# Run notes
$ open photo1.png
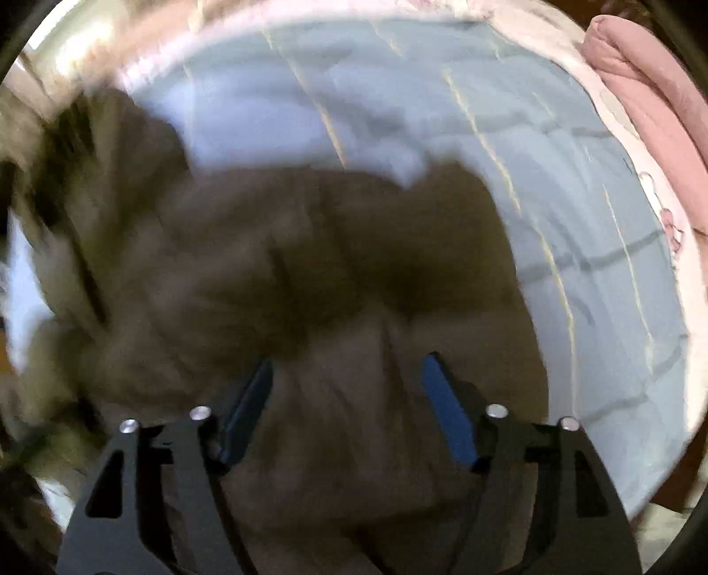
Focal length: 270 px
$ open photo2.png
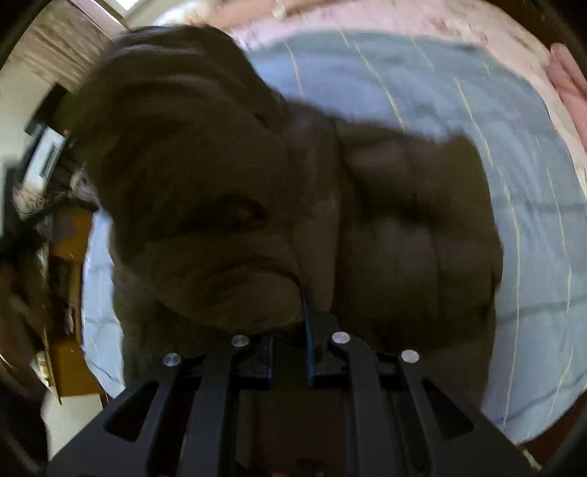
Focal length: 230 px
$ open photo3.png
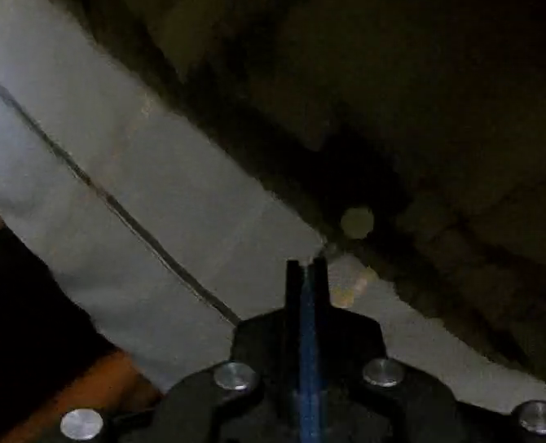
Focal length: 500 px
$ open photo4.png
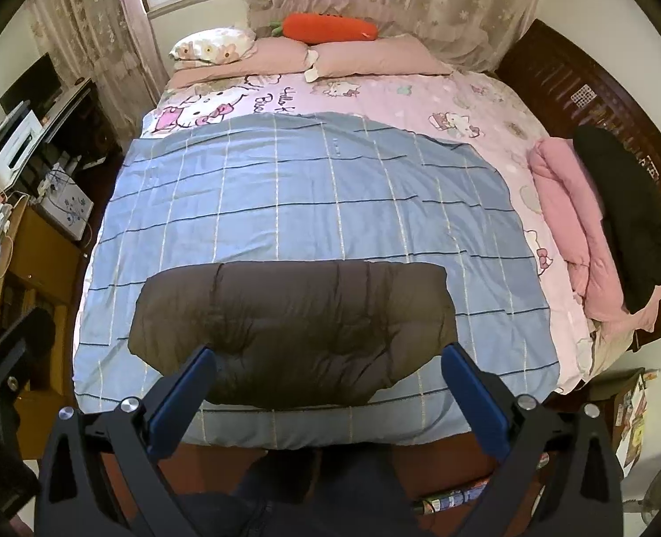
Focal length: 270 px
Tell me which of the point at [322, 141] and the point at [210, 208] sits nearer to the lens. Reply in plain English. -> The nearer to the camera, of the point at [322, 141] and the point at [210, 208], is the point at [210, 208].
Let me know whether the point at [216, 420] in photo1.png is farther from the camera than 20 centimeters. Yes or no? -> No
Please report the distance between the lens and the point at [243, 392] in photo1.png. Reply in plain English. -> The z-distance from the camera to the point at [243, 392] in photo1.png is 8.6 centimeters.
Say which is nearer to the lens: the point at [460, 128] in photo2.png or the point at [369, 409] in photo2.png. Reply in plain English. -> Weighing the point at [460, 128] in photo2.png against the point at [369, 409] in photo2.png for camera distance, the nearer is the point at [369, 409] in photo2.png.
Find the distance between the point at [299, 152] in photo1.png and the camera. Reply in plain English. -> The photo places the point at [299, 152] in photo1.png at a depth of 25.0 centimeters.
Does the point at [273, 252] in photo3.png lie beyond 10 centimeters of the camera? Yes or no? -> Yes
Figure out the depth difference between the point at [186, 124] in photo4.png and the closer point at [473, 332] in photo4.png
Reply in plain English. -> The depth of the point at [186, 124] in photo4.png exceeds that of the point at [473, 332] in photo4.png by 22.0 centimeters.
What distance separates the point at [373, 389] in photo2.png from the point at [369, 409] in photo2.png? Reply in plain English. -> The real-world distance between the point at [373, 389] in photo2.png and the point at [369, 409] in photo2.png is approximately 0.8 centimeters.
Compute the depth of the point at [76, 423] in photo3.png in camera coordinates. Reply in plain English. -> The camera depth at the point at [76, 423] in photo3.png is 7.7 centimeters.
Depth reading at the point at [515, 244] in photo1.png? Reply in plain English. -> The depth of the point at [515, 244] in photo1.png is 22.8 centimeters.
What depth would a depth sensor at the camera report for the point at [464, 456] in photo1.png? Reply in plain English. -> Measured from the camera, the point at [464, 456] in photo1.png is 6.8 centimeters away.
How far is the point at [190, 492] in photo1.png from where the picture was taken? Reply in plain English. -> The photo places the point at [190, 492] in photo1.png at a depth of 4.0 centimeters.
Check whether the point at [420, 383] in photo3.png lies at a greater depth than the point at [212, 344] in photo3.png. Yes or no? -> No
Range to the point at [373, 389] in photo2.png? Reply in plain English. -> The depth of the point at [373, 389] in photo2.png is 5.3 centimeters.
